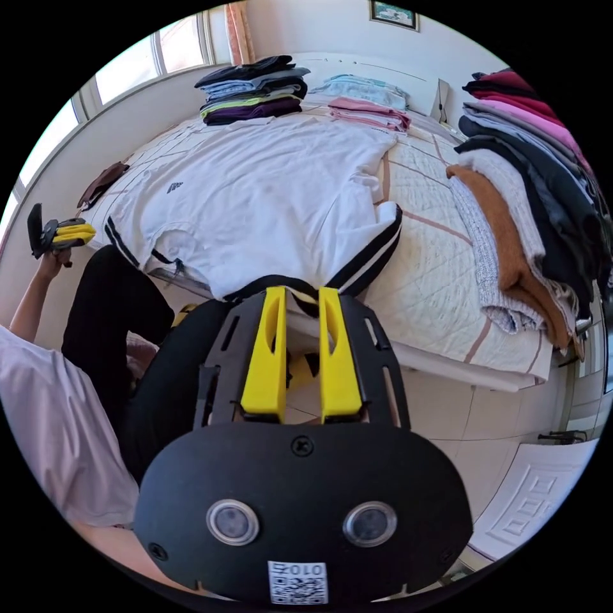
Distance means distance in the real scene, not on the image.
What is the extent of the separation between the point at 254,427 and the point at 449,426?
1.21 metres

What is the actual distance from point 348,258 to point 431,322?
0.14 m

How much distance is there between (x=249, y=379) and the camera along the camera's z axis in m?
0.07

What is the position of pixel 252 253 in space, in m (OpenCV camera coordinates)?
(-0.073, -0.079, 0.221)

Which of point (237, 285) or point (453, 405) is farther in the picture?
point (453, 405)

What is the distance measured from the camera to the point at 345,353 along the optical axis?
3.09 inches

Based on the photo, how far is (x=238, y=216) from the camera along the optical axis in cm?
22.8

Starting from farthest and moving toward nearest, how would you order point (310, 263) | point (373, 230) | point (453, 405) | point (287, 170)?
point (453, 405), point (287, 170), point (310, 263), point (373, 230)

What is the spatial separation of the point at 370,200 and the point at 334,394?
0.23 m

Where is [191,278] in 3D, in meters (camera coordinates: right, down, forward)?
(-0.208, -0.063, 0.280)

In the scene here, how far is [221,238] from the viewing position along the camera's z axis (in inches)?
8.94

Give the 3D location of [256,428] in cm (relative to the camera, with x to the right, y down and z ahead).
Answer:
(-1.6, 3.6, 4.9)

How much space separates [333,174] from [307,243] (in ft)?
0.55

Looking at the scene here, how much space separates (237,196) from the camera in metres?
0.24

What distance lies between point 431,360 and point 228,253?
36.3cm

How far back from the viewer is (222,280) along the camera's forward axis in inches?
8.97

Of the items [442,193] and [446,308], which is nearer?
[446,308]

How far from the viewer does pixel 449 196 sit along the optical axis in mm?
263

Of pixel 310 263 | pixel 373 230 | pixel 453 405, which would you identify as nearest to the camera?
pixel 373 230

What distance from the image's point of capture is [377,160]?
11.11 inches

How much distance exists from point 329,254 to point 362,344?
0.502 feet

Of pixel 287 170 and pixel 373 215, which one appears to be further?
pixel 287 170

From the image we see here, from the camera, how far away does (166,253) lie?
0.872ft
